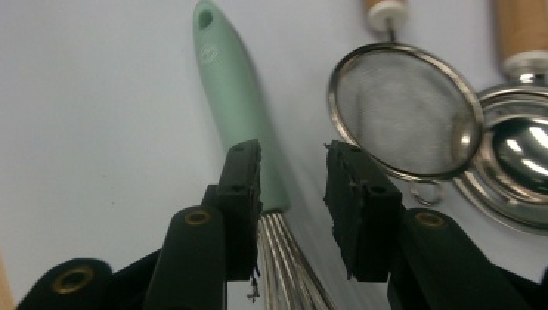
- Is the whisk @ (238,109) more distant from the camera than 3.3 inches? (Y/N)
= Y
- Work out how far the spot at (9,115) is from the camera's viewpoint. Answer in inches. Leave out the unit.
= 7.0
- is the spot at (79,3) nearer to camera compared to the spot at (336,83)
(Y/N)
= N
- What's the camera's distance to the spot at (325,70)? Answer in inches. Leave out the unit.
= 7.0
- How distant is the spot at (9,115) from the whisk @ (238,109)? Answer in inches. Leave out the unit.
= 5.4
